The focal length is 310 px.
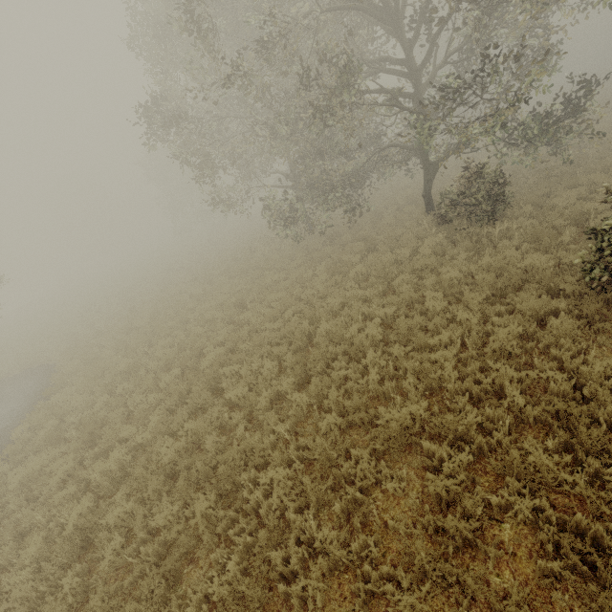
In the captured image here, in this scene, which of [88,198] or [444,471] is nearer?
[444,471]

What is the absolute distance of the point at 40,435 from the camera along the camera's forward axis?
915 centimetres

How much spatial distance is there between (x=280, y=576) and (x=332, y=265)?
466 inches

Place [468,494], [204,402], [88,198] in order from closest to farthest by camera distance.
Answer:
[468,494]
[204,402]
[88,198]

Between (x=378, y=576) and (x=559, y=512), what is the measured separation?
8.17ft

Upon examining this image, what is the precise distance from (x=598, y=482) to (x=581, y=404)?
124 centimetres

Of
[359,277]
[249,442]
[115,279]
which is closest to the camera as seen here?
[249,442]

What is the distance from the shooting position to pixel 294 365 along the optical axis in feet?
27.0

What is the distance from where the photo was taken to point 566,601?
10.7 ft

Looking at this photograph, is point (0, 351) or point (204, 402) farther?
point (0, 351)

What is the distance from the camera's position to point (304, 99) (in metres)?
13.8

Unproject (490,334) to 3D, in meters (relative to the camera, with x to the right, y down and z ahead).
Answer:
(4.22, 0.65, 7.02)

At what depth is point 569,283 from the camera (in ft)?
23.7

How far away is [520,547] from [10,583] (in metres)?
8.88

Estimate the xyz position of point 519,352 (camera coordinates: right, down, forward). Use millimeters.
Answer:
(4060, 881, 5812)

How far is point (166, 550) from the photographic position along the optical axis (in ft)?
17.7

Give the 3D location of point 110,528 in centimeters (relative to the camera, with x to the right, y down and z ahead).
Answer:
(-395, 449, 618)

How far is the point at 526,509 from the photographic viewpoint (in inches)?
150

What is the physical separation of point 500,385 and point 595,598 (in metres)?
3.09

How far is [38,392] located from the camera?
1438 cm

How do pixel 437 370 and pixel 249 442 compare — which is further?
pixel 249 442

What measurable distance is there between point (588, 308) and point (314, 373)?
5.87m
